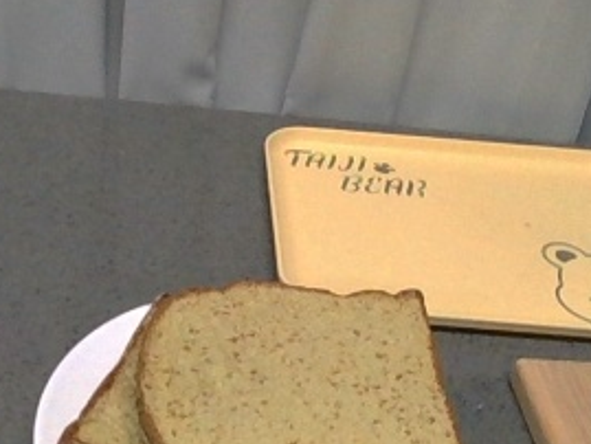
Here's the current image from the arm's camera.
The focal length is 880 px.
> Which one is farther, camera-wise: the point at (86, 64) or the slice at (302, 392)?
The point at (86, 64).
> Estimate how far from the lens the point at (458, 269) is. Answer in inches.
Around 24.4 inches.
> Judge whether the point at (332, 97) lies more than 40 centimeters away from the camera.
Yes.
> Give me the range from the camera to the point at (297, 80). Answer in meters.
Around 0.748 meters.
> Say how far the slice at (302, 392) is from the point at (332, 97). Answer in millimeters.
Around 407 millimeters.
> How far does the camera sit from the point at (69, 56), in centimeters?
Around 73.0 centimeters.
